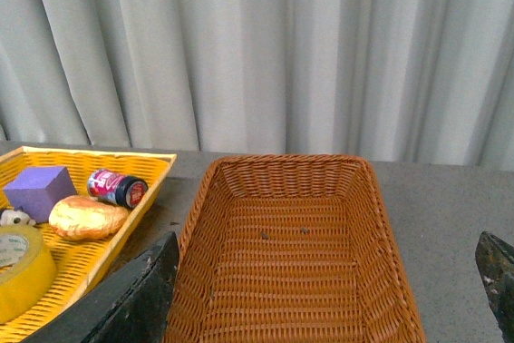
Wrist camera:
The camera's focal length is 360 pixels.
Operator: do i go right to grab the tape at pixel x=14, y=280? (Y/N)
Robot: N.
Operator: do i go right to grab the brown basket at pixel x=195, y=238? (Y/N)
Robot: N.
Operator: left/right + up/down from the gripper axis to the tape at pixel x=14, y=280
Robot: 29.8 cm left / 22.8 cm down.
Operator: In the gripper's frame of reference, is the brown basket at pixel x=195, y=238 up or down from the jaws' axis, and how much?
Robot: 21.8 cm down.
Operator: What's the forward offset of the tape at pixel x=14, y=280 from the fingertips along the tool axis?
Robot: 18.4 cm.
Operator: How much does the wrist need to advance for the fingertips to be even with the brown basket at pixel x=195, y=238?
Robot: 24.0 cm.
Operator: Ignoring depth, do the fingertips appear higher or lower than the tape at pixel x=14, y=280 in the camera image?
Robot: Higher.
